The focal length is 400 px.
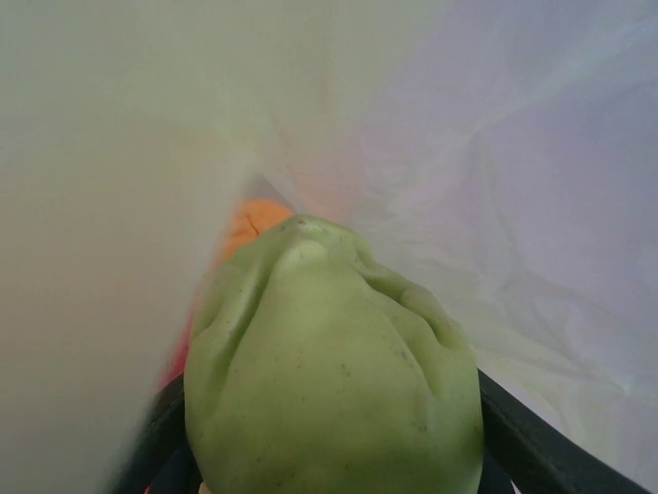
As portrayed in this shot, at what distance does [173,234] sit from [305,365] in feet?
0.456

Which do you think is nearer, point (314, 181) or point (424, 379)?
point (424, 379)

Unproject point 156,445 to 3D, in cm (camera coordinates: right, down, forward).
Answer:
(-2.9, 3.5, 7.0)

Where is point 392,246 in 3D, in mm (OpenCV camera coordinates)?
(40, 1, 240)

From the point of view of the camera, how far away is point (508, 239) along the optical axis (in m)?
0.264

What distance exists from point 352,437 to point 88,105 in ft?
0.679

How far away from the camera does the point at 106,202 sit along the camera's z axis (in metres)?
0.186

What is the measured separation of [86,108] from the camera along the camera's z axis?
198 mm

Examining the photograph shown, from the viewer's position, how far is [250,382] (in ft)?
0.249

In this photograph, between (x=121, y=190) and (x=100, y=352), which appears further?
(x=121, y=190)

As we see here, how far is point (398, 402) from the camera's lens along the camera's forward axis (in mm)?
71

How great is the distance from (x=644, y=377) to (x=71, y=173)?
37.8cm

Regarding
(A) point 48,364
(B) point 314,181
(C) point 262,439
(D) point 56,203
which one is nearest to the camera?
(C) point 262,439

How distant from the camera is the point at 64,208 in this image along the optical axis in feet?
0.587

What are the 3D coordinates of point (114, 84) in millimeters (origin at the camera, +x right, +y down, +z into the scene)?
(-110, -83, 207)

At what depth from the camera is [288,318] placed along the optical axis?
7.9cm

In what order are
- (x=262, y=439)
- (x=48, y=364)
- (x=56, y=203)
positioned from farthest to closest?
(x=56, y=203)
(x=48, y=364)
(x=262, y=439)

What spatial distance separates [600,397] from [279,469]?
0.895 feet

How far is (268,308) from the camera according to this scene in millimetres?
83

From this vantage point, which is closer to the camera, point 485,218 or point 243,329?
point 243,329

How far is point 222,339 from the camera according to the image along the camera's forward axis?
0.081m

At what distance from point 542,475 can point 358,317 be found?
0.129 feet

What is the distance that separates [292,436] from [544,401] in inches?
8.97
